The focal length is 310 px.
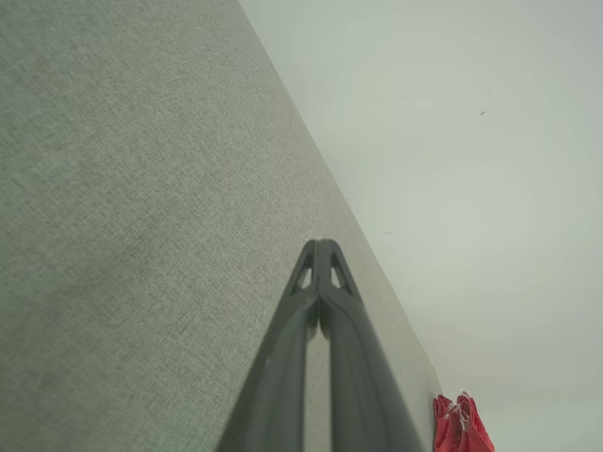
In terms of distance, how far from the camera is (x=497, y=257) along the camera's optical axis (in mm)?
642

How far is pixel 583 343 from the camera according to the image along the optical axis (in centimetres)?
73.0

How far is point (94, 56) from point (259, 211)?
12.7 cm

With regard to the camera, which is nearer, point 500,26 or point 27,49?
point 27,49

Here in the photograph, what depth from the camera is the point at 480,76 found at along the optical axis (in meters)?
0.458

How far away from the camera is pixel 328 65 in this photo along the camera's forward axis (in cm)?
49.7

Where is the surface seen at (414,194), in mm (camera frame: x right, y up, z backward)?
(225, 62, -599)

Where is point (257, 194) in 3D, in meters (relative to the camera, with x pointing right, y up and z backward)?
(-0.033, 0.024, -0.229)

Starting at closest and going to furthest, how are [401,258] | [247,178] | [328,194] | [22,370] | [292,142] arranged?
[22,370] → [247,178] → [292,142] → [328,194] → [401,258]

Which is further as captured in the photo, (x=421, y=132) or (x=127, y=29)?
(x=421, y=132)

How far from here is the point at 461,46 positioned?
441mm

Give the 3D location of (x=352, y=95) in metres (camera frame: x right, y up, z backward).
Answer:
(0.087, 0.225, -0.516)

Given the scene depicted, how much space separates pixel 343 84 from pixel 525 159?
34.8cm

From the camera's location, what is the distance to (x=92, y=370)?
0.113m

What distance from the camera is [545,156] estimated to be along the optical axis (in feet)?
1.648

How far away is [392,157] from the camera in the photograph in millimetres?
566

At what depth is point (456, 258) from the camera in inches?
26.28

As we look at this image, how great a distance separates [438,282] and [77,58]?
0.752 m

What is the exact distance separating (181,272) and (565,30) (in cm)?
58.2

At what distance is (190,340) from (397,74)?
1.629 feet

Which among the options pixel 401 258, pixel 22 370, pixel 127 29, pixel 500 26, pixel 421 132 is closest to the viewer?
pixel 22 370

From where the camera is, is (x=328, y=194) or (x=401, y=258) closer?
(x=328, y=194)

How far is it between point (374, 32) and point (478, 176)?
0.316 metres
